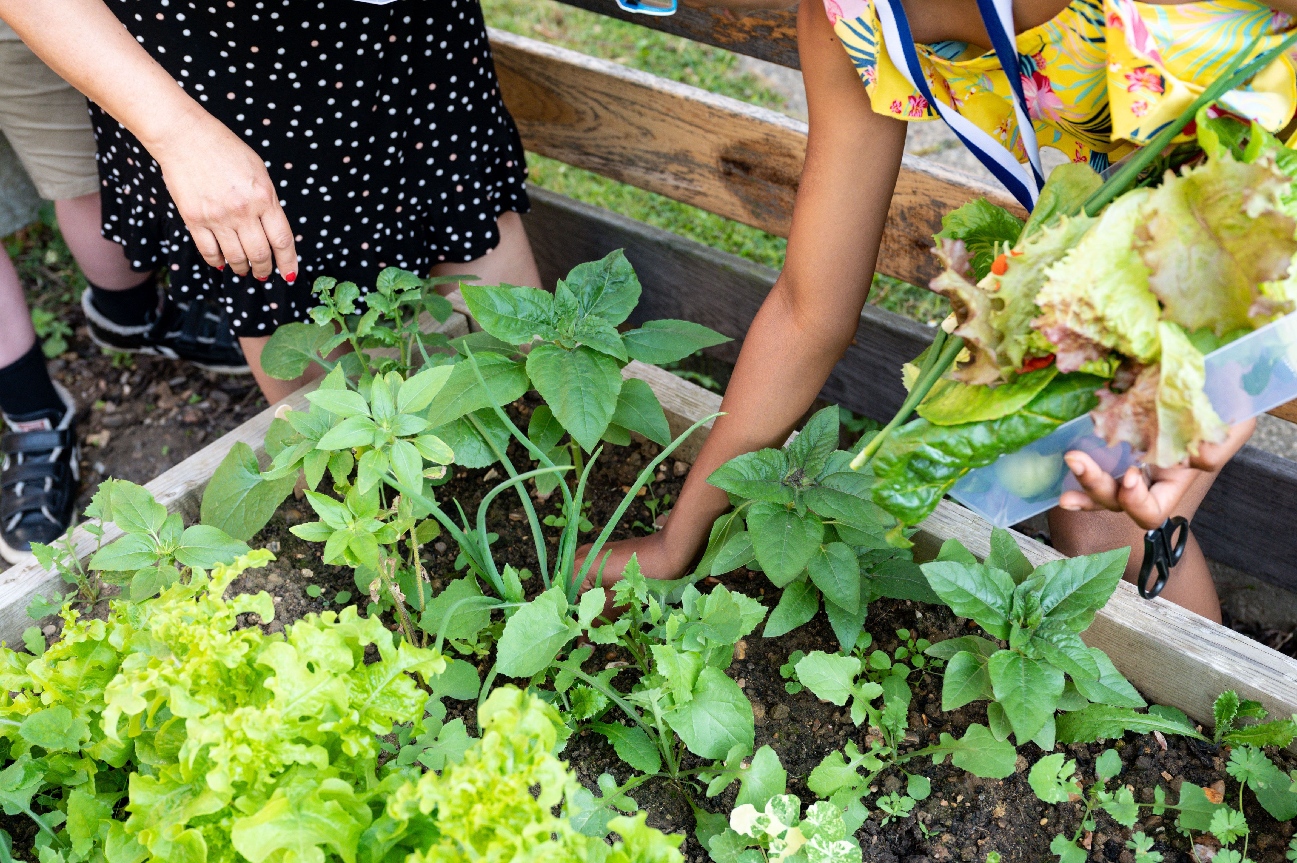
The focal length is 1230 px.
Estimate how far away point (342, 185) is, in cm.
125.3
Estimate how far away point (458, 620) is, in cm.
101.1
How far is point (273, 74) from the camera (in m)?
1.160
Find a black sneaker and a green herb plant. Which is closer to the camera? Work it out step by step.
Black sneaker: pixel (173, 335), depth ≈ 175.7 cm
Green herb plant: pixel (811, 532), depth ≈ 101.3 cm
Depths: 101.3 < 175.7
Closer: green herb plant
